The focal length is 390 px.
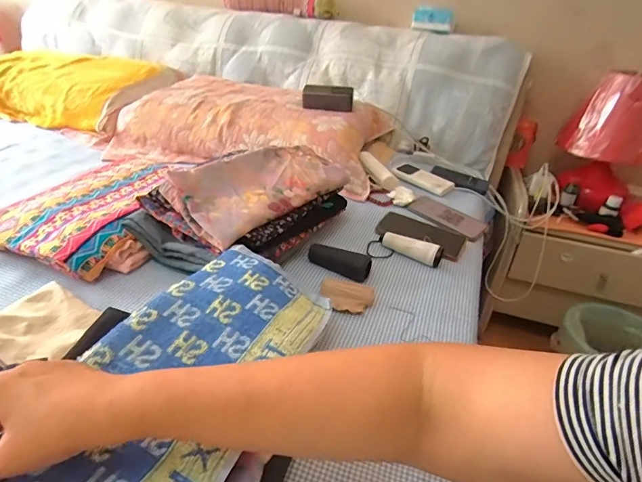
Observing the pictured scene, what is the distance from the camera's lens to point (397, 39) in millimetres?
1139

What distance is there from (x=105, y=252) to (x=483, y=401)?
531 mm

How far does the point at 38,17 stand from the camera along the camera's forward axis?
1488 mm

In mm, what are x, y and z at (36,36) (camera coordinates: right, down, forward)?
(-1055, -758, 1442)

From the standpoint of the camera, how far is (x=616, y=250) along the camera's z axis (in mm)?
982

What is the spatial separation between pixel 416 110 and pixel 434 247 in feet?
1.973

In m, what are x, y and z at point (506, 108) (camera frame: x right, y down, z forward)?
(0.492, -0.350, 1.027)

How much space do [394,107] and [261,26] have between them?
0.509 m

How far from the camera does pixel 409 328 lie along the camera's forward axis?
0.558 metres

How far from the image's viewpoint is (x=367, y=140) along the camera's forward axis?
1.084m

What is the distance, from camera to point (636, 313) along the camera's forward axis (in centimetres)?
102.7

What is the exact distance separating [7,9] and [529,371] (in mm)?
2419

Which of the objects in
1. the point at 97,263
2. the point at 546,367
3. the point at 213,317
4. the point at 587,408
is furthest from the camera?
the point at 97,263

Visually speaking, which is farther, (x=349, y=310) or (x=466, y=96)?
(x=466, y=96)

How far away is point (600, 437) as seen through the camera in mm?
207

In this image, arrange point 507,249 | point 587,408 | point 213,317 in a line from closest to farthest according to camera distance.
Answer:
1. point 587,408
2. point 213,317
3. point 507,249

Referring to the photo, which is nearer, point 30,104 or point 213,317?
point 213,317

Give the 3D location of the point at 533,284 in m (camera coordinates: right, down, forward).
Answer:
(0.593, 0.122, 1.085)

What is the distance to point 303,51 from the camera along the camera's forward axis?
1198 millimetres

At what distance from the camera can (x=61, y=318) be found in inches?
19.11

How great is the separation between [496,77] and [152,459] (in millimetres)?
1128

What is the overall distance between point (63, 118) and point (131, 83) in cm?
20.5

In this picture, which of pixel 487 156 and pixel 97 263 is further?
pixel 487 156
